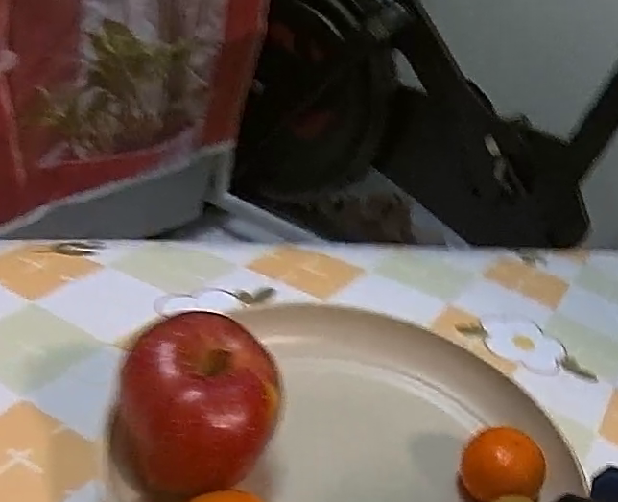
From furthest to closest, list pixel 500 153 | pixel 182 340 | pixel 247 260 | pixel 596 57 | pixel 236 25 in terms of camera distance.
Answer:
pixel 596 57 > pixel 236 25 > pixel 500 153 > pixel 247 260 > pixel 182 340

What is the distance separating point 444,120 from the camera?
1.245 m

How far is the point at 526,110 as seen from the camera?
4.629 ft

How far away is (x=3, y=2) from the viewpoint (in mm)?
809

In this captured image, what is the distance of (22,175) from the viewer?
37.62 inches

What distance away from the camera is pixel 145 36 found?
3.430 feet

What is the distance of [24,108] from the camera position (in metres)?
0.913

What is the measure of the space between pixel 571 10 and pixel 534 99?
207mm

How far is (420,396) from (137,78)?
2.872 feet

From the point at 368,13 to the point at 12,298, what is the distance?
100.8cm

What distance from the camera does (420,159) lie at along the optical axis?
1.305m

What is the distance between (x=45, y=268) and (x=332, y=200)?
1.150 metres

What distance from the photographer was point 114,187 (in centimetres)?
114.2

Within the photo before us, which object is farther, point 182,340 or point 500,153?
point 500,153

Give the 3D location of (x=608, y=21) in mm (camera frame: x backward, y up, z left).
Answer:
(-1268, 472, -573)

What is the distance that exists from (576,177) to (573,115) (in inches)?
11.19

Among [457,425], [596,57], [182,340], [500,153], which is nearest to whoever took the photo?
[182,340]

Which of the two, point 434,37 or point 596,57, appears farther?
point 596,57

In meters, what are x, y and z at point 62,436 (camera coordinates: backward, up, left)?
(-0.280, -0.074, 0.103)

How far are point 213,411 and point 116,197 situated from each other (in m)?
0.974

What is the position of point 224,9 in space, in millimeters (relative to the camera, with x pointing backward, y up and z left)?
(-1158, 412, 135)

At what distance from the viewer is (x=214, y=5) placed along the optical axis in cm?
113.9

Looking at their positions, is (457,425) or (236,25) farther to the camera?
(236,25)
